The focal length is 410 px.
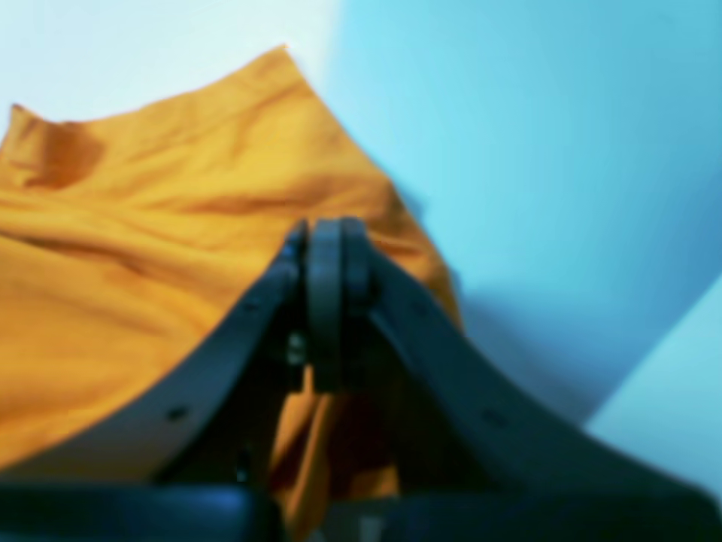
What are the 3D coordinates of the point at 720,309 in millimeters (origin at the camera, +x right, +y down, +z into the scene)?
(150, 16, 181)

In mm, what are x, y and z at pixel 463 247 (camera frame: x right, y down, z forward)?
(44, -10, 182)

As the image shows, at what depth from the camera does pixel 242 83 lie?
0.19m

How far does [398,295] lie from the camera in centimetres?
8.9

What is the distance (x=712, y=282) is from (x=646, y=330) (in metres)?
0.04

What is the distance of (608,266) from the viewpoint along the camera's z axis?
183mm

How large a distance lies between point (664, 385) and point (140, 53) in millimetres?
277

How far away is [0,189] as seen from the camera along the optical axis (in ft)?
0.56

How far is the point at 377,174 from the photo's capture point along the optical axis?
18.4 cm

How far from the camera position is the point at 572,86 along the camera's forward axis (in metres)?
0.20

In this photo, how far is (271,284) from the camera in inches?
3.56

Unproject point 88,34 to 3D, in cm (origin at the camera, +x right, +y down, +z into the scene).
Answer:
(-13.5, -11.7, 19.4)

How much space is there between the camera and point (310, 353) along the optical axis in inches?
3.79

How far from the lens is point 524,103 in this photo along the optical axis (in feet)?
0.64

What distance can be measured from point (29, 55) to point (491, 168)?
0.754 ft

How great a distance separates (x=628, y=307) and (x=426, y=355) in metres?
0.15

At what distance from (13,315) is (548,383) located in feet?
0.73

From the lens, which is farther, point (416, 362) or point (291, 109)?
point (291, 109)

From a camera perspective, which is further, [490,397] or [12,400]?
[12,400]

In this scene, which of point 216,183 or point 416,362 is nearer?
point 416,362

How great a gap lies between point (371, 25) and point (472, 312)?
145 mm
